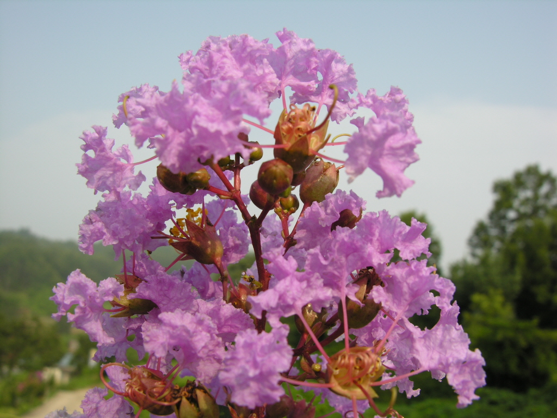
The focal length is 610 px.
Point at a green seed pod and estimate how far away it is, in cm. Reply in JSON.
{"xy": [319, 182], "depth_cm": 9.8}
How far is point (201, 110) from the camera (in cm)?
7.8
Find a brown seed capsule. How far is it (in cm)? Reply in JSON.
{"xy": [299, 137], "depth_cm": 8.7}
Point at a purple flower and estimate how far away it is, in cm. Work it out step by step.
Pixel: (384, 143)
Endpoints: (381, 196), (392, 87)
Apparent span = √((392 - 381)² + (196 - 87)²) = 110 px
Physical span ≈ 1.4 cm
Depth = focal length × physical span / apparent span = 610 × 1.4 / 110 = 7.8 cm
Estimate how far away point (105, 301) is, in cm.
9.5
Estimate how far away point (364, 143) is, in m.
0.079
